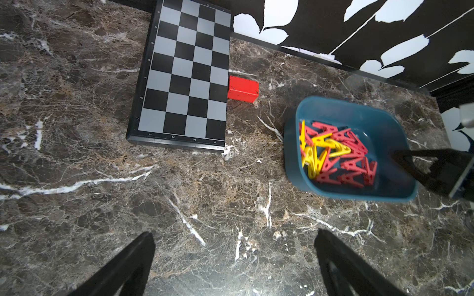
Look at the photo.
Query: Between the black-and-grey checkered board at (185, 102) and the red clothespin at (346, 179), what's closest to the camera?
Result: The black-and-grey checkered board.
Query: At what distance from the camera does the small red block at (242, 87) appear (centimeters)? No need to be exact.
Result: 31 cm.
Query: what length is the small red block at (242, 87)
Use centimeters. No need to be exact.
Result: 6 cm.
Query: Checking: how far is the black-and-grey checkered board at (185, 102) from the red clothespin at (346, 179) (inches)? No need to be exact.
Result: 13 in.
